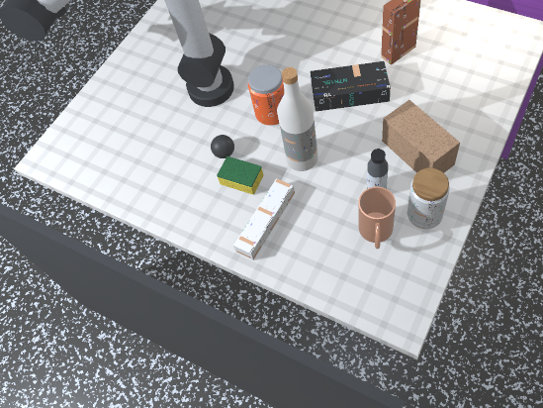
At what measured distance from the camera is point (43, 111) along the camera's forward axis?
246.6 centimetres

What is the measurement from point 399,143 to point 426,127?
2.86 inches

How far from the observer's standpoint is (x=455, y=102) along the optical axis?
4.753 ft

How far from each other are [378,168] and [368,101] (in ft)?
0.915

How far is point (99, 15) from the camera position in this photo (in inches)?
106.52

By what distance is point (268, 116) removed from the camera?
144.7 cm

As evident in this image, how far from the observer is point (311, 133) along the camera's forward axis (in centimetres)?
130.0

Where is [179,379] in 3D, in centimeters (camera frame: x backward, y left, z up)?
(-186.6, 27.8, -53.2)

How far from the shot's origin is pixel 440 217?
4.147 feet

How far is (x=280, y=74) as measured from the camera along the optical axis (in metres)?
1.384

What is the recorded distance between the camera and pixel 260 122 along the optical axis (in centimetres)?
148.5

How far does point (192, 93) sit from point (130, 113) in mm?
174

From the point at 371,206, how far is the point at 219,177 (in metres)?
0.355

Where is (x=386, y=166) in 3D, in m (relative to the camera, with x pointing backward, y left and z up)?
(-1.262, -0.243, 0.079)
